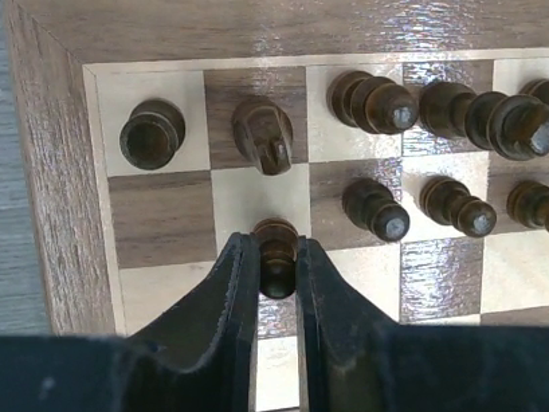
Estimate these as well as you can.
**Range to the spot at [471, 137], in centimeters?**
13.7 centimeters, roughly.

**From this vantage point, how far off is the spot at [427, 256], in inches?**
The depth is 7.1 inches.

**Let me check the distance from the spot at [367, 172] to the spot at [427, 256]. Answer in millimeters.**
Around 38 millimeters.

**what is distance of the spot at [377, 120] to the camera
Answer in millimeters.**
127 millimeters, roughly.

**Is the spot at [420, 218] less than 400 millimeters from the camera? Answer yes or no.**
yes

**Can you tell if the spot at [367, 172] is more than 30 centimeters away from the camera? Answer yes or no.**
no

